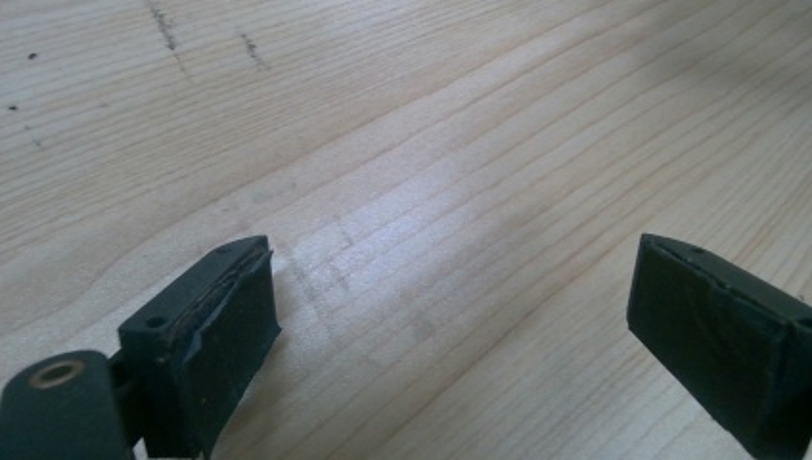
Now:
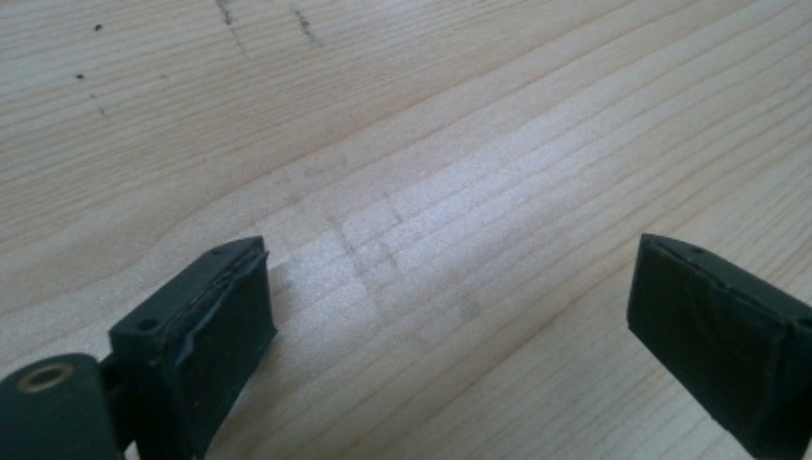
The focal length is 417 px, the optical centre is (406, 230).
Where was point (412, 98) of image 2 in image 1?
[362, 119]
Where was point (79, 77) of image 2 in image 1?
[12, 108]
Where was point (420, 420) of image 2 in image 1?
[375, 445]
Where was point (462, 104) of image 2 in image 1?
[412, 123]
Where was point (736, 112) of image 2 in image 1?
[679, 121]
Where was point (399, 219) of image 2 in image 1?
[350, 242]
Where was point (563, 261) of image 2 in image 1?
[516, 276]
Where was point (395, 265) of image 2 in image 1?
[347, 288]
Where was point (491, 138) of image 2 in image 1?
[441, 156]
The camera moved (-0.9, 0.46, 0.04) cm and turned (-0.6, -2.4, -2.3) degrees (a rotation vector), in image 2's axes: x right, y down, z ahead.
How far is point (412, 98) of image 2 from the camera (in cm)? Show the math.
Match in image 1: (362, 119)
Lens distortion: small
With the camera's turn undone = (362, 119) rotated by (0.6, 2.4, 2.3) degrees = (384, 113)
Shift in x = 384 - 412 = -28 px
Pixels from centre = 384 - 406 = -22 px
Depth = (focal length · move right - pixels from centre · move ahead) / shift = (417 · (-0.9) - (-22) · 0.04) / (-28) = (-375.3 - (-0.88)) / (-28) = -374.42 / (-28) = 13.4 cm
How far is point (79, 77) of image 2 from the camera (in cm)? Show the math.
Match in image 1: (12, 108)
Lens distortion: small
With the camera's turn undone = (12, 108) rotated by (0.6, 2.4, 2.3) degrees = (48, 93)
Shift in x = 48 - 79 = -31 px
Pixels from centre = 48 - 406 = -358 px
Depth = (focal length · move right - pixels from centre · move ahead) / shift = (417 · (-0.9) - (-358) · 0.04) / (-31) = (-375.3 - (-14.32)) / (-31) = -360.98 / (-31) = 11.6 cm
